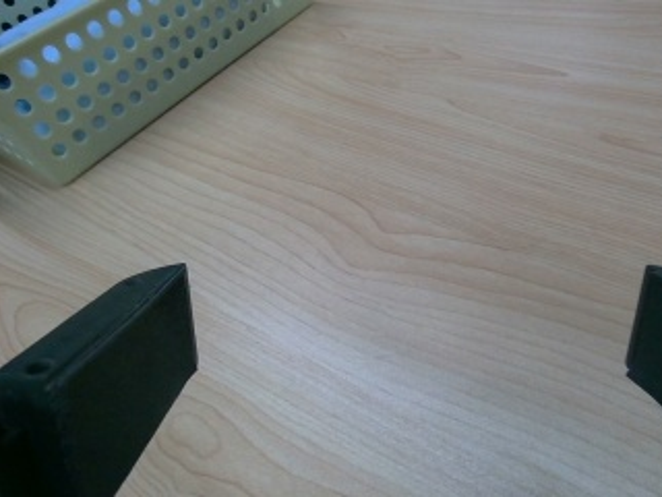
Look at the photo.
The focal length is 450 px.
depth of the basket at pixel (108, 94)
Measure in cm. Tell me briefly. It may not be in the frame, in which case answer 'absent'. The depth is 30.0 cm.
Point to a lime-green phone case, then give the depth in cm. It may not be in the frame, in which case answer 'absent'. absent
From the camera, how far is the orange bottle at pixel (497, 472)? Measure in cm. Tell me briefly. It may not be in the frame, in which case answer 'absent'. absent
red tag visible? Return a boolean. False
